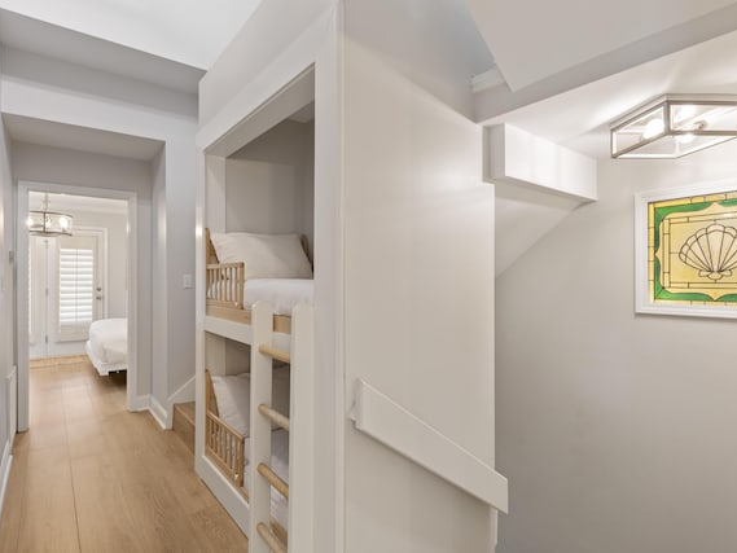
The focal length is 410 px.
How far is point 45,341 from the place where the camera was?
6007mm

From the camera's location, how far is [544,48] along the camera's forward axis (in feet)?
4.38

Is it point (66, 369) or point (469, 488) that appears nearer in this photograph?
point (469, 488)

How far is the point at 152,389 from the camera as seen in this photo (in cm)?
359

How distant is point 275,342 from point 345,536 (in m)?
0.75

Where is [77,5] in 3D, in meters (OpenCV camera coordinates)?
(-1.75, -1.62, 2.38)

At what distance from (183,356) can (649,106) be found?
10.8 feet

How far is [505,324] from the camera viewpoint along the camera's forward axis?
2.80 m

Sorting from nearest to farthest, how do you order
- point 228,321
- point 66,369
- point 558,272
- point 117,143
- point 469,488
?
point 469,488
point 228,321
point 558,272
point 117,143
point 66,369

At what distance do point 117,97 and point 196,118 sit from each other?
553 millimetres

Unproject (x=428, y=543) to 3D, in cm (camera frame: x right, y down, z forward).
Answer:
(21, 97, 149)

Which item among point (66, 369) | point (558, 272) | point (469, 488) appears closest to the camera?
point (469, 488)

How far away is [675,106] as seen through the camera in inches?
56.2

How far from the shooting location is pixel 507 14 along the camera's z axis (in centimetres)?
131

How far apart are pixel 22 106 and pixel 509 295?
11.2 ft

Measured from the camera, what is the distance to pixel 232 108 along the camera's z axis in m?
1.95

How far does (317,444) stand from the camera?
1.38 meters

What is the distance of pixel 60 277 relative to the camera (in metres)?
6.16

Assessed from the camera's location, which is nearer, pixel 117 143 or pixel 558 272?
pixel 558 272

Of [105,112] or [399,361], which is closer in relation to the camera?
[399,361]

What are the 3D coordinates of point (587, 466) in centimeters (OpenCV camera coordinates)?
(128, 111, 245)

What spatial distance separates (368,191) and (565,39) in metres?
0.76

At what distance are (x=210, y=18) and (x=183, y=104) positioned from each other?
27.2 inches
